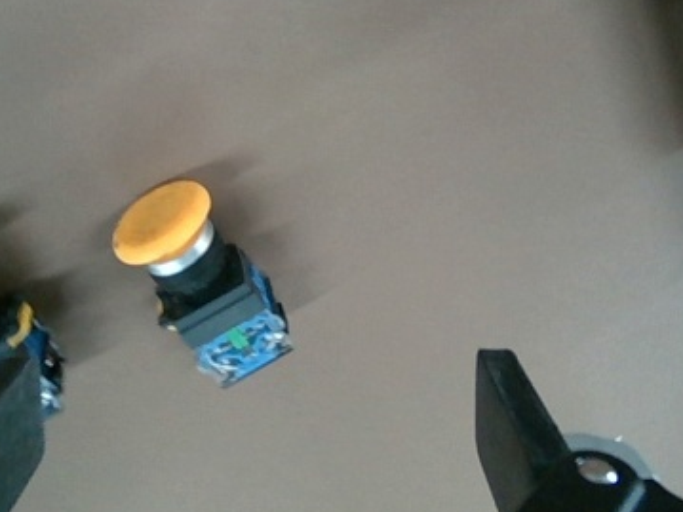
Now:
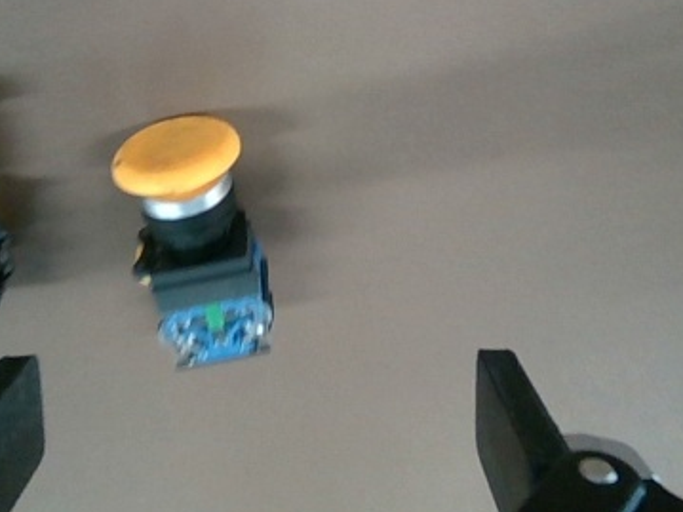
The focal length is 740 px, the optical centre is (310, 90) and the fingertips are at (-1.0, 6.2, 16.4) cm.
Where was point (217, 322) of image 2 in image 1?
[242, 341]
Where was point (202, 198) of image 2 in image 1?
[193, 249]
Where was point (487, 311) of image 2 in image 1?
[468, 256]
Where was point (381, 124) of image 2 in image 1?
[321, 138]
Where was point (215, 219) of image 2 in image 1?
[210, 261]
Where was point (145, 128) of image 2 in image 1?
[130, 207]
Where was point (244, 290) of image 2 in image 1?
[253, 309]
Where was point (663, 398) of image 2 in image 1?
[644, 278]
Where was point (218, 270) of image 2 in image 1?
[227, 301]
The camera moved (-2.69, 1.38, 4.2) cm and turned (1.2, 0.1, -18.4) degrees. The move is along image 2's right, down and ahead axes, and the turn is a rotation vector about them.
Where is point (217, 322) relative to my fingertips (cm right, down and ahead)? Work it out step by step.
Match in image 1: (242, 341)
Lens distortion: small
With the camera's turn undone = (242, 341) rotated by (-1.2, -0.1, 18.4) degrees = (161, 323)
Disparity in x = 161 - 217 = -56 px
Pixels from centre = 161 - 310 = -149 px
Depth = (focal length * move right - pixels from centre * move ahead) / disparity = (740 * (-2.69) - (-149) * 4.2) / (-56) = (-1990.6 - (-625.8)) / (-56) = -1364.8 / (-56) = 24.4 cm
Right of the camera = (x - centre x) * depth / focal length = (217 - 310) * 24.4 / 740 = -3.1 cm
Down from the camera = (y - centre y) * depth / focal length = (322 - 90) * 24.4 / 740 = 7.6 cm
Offset = (right, down, depth) - fingertips = (-3.1, 7.6, 24.4) - (-1.0, 6.2, 16.4) = (-2.1, 1.4, 8.0) cm
Between the fingers? no
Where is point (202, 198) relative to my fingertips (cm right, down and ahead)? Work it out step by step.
Match in image 1: (193, 249)
Lens distortion: small
With the camera's turn undone = (193, 249) rotated by (-1.2, -0.1, 18.4) degrees = (144, 220)
Disparity in x = 144 - 202 = -58 px
Pixels from centre = 144 - 310 = -166 px
Depth = (focal length * move right - pixels from centre * move ahead) / disparity = (740 * (-2.69) - (-166) * 4.2) / (-58) = (-1990.6 - (-697.2)) / (-58) = -1293.4 / (-58) = 22.3 cm
Right of the camera = (x - centre x) * depth / focal length = (202 - 310) * 22.3 / 740 = -3.3 cm
Down from the camera = (y - centre y) * depth / focal length = (198 - 90) * 22.3 / 740 = 3.3 cm
Offset = (right, down, depth) - fingertips = (-3.3, 3.3, 22.3) - (-1.0, 6.2, 16.4) = (-2.3, -2.9, 5.9) cm
Between the fingers? no
